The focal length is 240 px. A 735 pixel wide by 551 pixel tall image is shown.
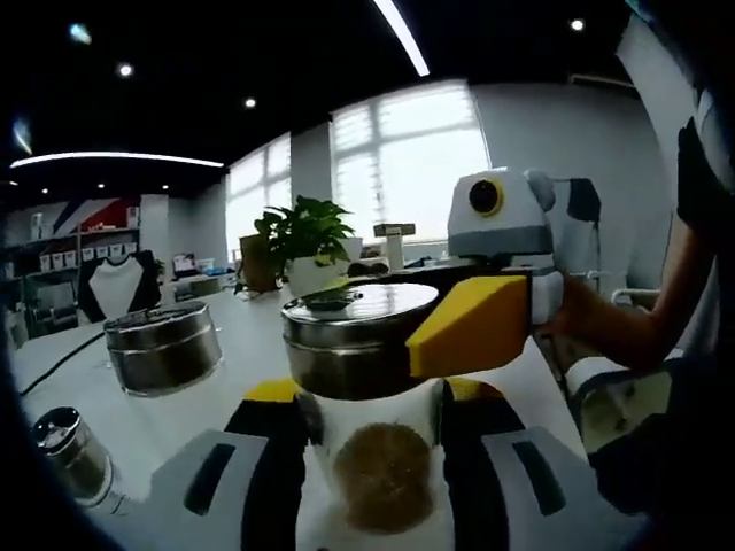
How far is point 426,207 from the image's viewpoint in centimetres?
226.4

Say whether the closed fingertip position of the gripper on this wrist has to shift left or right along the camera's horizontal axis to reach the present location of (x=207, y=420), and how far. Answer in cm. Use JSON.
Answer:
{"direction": "left", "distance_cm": 15.2}

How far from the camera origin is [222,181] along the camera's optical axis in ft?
11.668

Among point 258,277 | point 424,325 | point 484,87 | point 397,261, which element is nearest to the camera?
point 424,325

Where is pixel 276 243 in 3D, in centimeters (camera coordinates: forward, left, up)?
(86.0, 37.5, 11.1)

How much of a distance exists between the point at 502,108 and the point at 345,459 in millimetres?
2675

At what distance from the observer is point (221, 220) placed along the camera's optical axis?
11.968 ft

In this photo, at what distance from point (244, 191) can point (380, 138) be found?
2403mm

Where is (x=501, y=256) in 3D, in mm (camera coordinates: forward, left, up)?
(150, -87, 11)

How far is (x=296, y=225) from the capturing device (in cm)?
82.8

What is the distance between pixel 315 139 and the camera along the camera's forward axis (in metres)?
2.614

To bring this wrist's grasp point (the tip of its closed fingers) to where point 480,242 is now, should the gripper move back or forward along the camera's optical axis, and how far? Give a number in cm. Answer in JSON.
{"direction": "forward", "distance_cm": 3.2}

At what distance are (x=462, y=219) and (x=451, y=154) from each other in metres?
2.321

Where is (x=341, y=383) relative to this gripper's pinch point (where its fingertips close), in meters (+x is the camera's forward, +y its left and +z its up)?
(-0.059, 0.007, 0.018)

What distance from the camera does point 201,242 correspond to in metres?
4.014

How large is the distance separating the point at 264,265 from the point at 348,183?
1.906 metres

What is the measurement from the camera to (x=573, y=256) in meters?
1.496

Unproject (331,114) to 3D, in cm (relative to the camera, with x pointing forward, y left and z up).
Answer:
(251.2, 54.6, 198.5)

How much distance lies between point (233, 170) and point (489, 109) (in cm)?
395.9

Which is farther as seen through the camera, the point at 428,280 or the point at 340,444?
the point at 428,280

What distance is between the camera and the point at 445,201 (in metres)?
2.183

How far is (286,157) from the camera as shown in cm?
289.8

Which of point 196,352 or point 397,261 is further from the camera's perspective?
point 397,261

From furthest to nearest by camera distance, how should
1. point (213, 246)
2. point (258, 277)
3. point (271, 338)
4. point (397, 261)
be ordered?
point (213, 246) → point (397, 261) → point (258, 277) → point (271, 338)

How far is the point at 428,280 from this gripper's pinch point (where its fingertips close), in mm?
57

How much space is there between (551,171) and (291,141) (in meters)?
3.094
